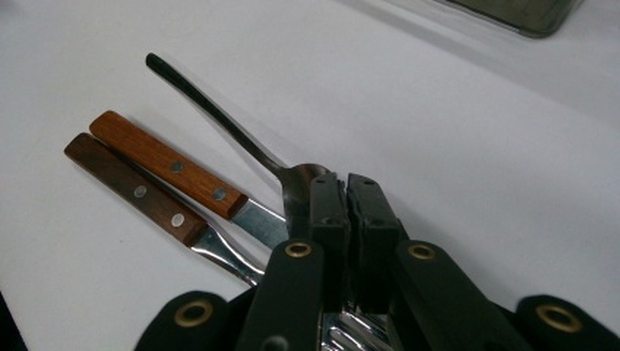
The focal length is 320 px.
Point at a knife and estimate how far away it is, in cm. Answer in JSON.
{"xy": [127, 139], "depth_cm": 15.7}
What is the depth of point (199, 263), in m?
0.133
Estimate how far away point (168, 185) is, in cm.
15.3
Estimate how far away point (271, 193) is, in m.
0.142
